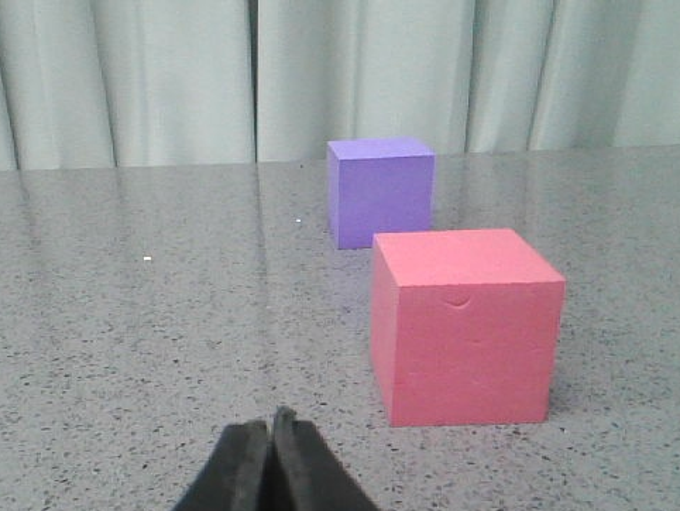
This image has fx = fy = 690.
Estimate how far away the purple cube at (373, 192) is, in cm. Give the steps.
Actual span ≈ 6.5 cm
Opposite edges: (329, 194), (431, 190)
Span in the image = √((431 - 329)² + (194 - 190)²) = 102 px
Distance from the camera = focal length · actual span / span in the image = 690 · 6.5 / 102 = 44.0 cm
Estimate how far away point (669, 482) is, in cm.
23.5
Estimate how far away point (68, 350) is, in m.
0.34
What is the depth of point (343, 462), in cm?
25.8
